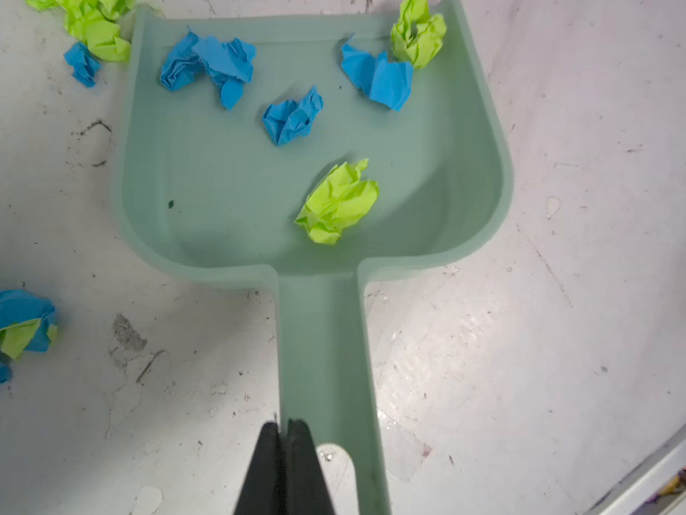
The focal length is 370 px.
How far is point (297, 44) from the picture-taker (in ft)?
0.570

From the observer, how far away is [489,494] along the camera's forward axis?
189 mm

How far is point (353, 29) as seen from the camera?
0.578 feet

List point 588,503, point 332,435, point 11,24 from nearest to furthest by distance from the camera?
point 332,435 < point 11,24 < point 588,503

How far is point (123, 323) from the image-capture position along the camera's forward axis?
0.534 feet

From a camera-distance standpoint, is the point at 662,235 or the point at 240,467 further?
the point at 662,235

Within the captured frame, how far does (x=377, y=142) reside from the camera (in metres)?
0.172

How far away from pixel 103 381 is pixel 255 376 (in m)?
0.070

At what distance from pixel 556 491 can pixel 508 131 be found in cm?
15.6

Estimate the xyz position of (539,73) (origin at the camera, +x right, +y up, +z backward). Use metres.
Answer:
(0.093, 0.084, -0.193)

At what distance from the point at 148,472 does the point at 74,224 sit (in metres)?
0.112

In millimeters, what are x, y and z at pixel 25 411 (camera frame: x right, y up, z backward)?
(-145, -66, -156)

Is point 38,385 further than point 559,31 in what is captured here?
No

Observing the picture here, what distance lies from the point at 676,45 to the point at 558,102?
64 mm

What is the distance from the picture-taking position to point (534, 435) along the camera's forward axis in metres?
0.193

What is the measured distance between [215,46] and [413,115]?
0.309ft

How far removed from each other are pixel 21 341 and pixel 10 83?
114mm

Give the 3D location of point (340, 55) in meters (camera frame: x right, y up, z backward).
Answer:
(-0.002, 0.090, -0.175)

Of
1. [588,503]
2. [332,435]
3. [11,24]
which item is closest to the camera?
[332,435]

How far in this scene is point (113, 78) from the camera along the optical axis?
6.34 inches

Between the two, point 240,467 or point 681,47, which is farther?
point 681,47

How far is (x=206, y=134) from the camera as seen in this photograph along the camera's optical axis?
162 millimetres

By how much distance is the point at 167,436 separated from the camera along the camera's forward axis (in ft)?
0.546
